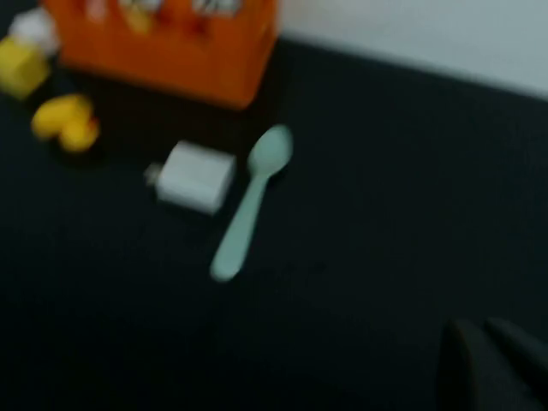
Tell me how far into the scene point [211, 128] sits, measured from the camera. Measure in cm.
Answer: ~50.5cm.
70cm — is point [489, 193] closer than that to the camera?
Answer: Yes.
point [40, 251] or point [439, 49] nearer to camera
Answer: Point [40, 251].
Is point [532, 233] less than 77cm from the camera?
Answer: Yes.
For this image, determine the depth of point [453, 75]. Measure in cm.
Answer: ~57.4cm.
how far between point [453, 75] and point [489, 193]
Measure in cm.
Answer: ~15.6cm.
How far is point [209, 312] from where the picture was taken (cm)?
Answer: ~40.6cm.
